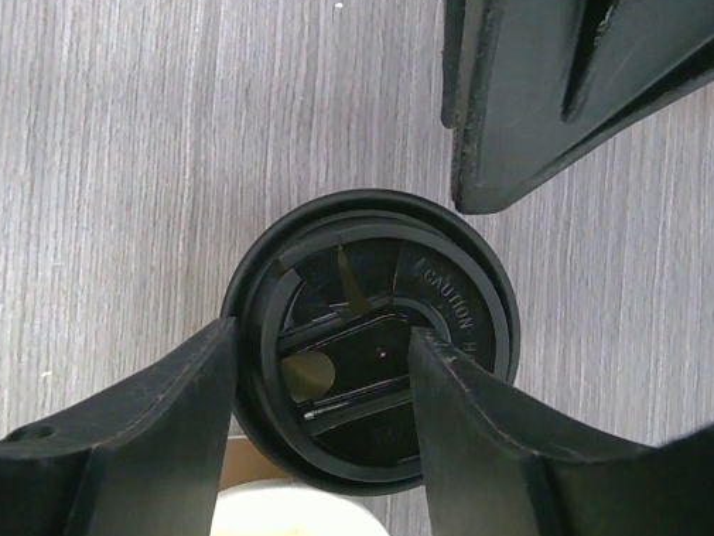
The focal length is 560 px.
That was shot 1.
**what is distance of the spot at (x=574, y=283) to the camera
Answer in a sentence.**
The spot at (x=574, y=283) sits about 304 mm away.

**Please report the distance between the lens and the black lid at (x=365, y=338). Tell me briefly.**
Estimated at 151 mm.

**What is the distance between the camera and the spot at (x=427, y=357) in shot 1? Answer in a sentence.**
The camera is 129 mm from the spot at (x=427, y=357) in shot 1.

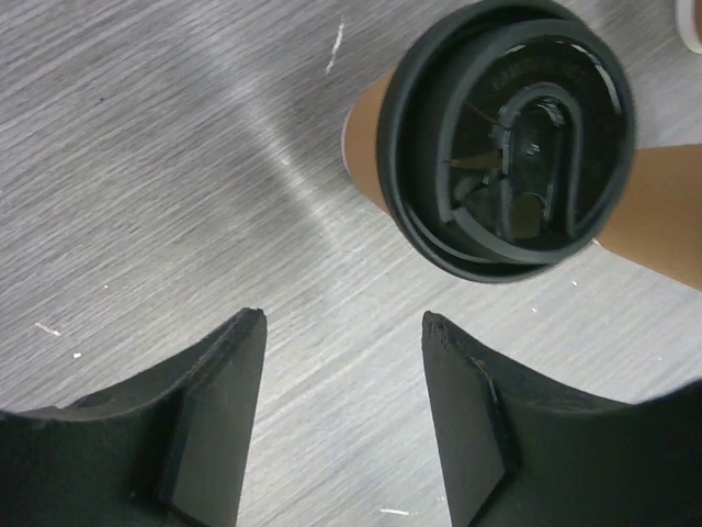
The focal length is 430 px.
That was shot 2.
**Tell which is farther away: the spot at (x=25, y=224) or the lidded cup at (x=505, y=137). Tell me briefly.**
the spot at (x=25, y=224)

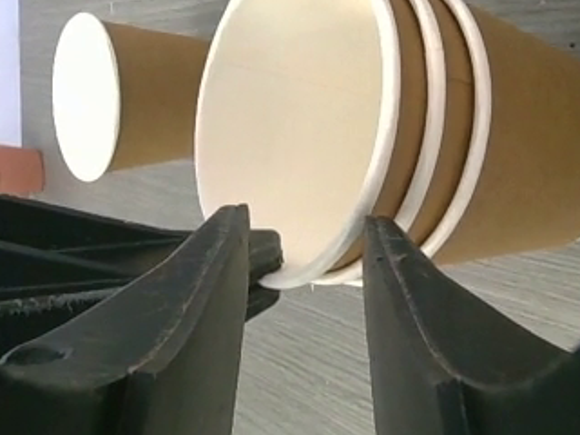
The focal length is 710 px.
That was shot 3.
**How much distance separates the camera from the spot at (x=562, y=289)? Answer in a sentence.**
It's 260 mm away.

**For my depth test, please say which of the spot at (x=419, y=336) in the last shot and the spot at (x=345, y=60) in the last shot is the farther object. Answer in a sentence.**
I think the spot at (x=345, y=60) in the last shot.

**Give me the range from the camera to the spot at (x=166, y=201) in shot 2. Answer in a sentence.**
Its depth is about 197 mm.

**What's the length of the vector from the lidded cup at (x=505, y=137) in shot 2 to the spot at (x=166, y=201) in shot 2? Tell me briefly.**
149 mm or so.

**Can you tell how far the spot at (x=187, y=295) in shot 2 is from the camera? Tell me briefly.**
Close to 211 mm.

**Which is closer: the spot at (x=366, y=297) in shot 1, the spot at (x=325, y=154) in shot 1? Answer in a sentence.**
The spot at (x=366, y=297) in shot 1 is nearer the lens.

